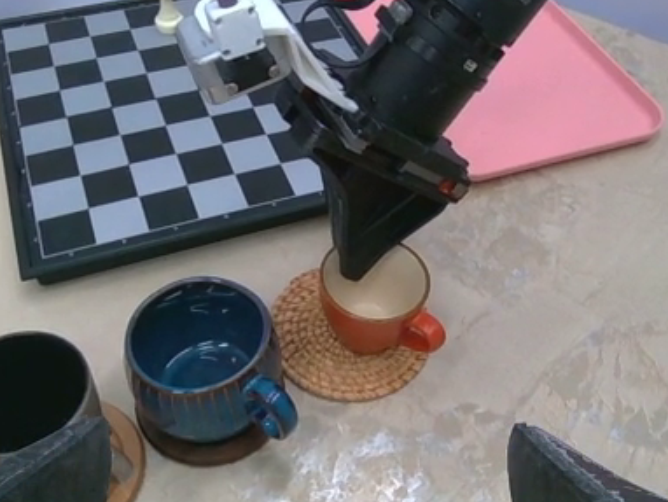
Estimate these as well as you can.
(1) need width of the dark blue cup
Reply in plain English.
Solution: Just about 7.9 centimeters.
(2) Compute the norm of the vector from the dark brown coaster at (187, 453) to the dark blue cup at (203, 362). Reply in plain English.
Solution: I get 5.7 centimeters.
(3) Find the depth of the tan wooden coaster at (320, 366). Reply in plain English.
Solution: Close to 42.9 centimeters.
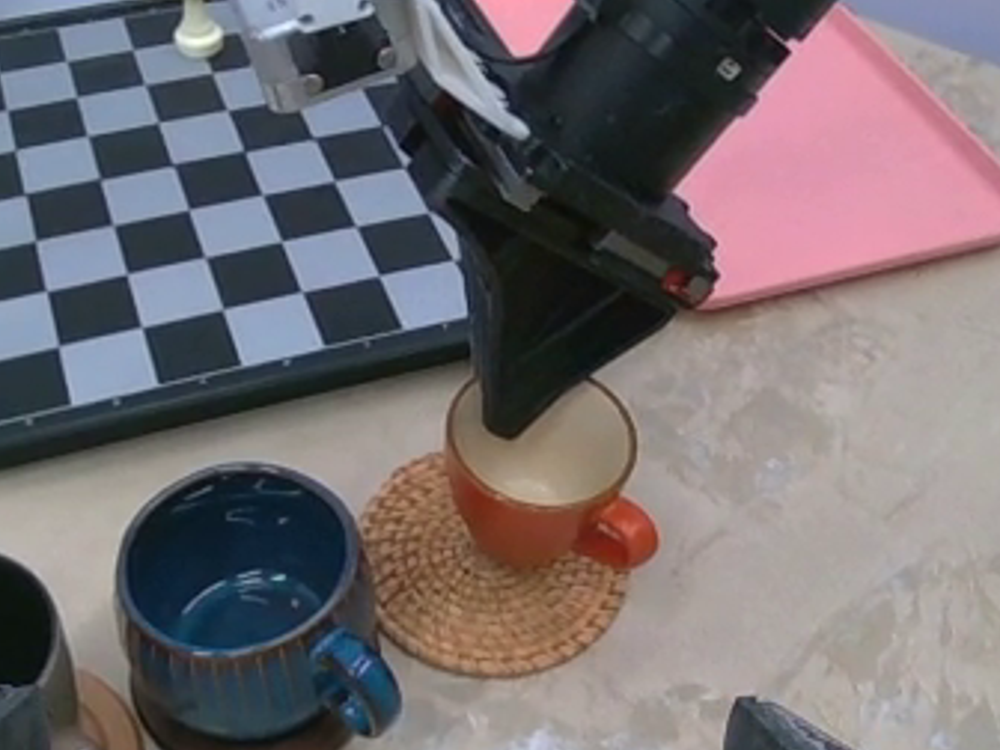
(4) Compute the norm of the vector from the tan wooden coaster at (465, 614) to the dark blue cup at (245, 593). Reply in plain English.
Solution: I get 8.1 centimeters.
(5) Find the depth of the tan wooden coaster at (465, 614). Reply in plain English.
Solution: Close to 43.4 centimeters.
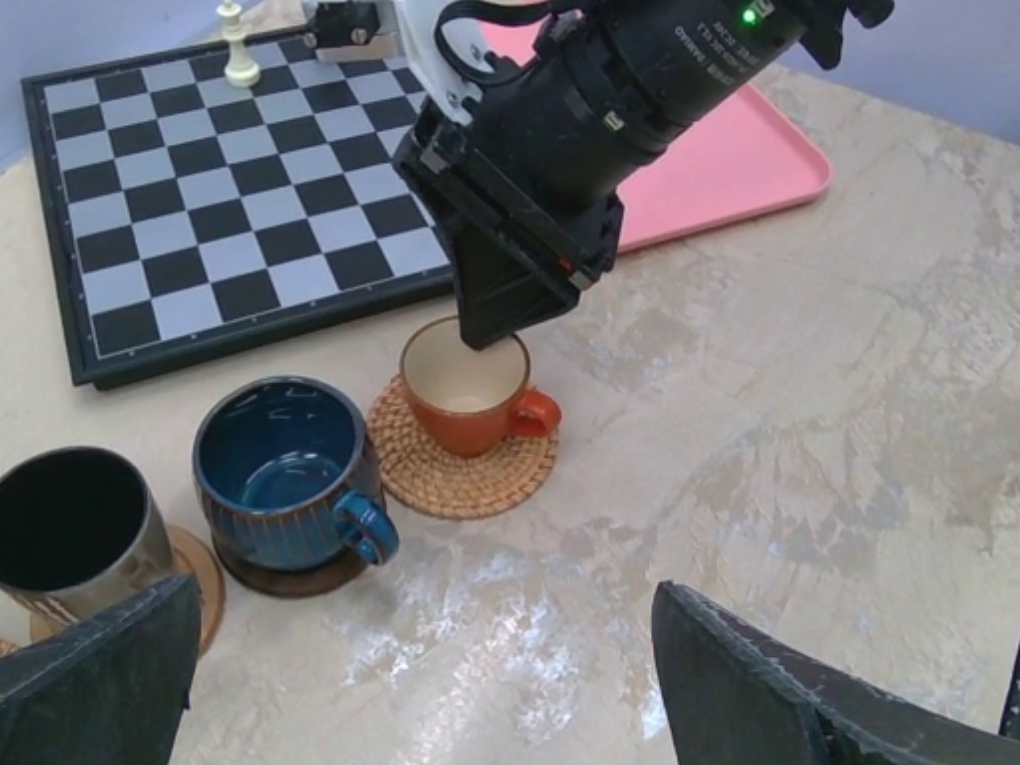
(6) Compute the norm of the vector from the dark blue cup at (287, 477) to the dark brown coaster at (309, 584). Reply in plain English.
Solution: I get 6.0 centimeters.
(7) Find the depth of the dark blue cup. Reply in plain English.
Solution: Close to 40.4 centimeters.
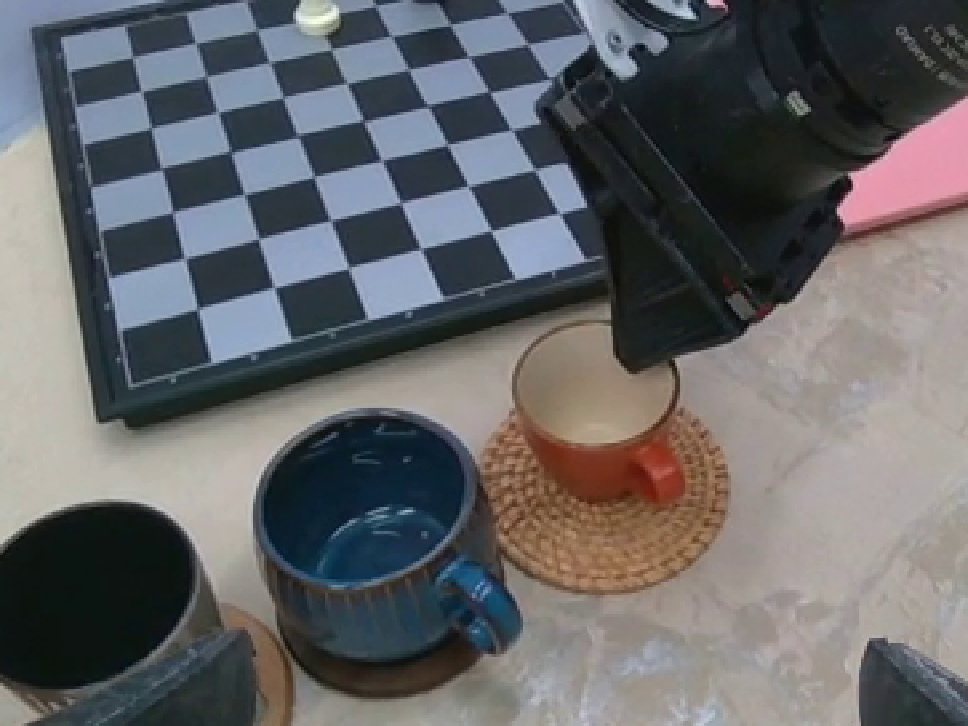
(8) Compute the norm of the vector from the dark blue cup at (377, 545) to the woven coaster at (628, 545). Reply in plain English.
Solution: I get 10.0 centimeters.
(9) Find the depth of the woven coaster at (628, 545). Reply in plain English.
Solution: Close to 42.6 centimeters.
